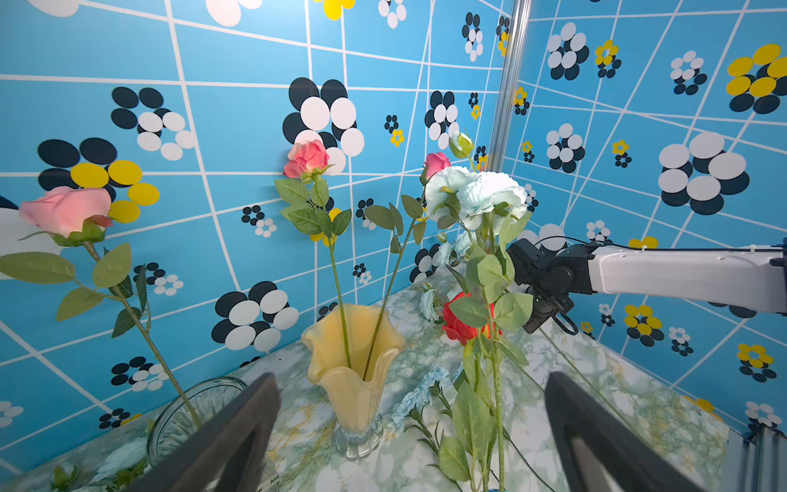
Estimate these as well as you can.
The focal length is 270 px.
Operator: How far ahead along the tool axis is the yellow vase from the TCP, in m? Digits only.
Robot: 0.184
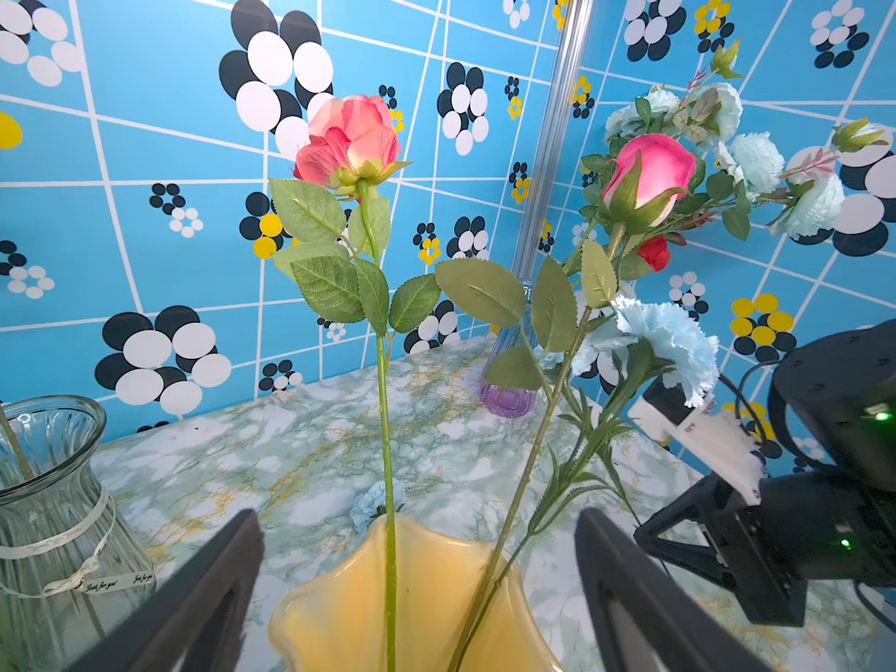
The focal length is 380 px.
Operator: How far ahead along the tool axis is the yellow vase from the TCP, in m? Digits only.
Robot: 0.045
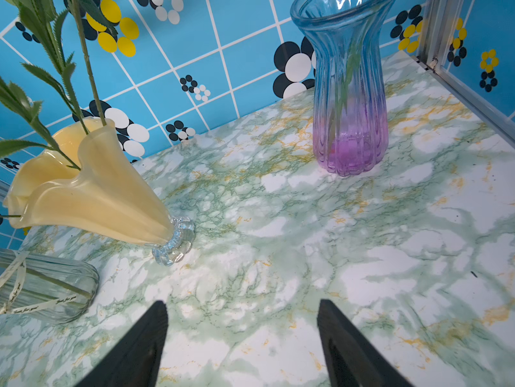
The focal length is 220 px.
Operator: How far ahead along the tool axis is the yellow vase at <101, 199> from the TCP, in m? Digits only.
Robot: 0.152
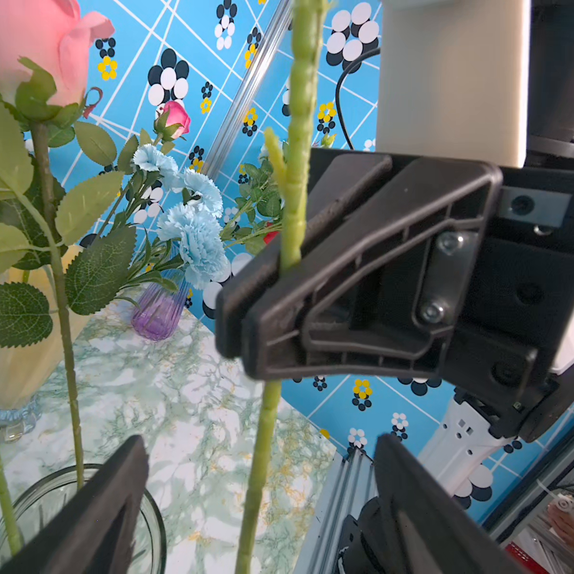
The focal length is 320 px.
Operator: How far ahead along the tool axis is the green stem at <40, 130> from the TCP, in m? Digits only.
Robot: 0.098
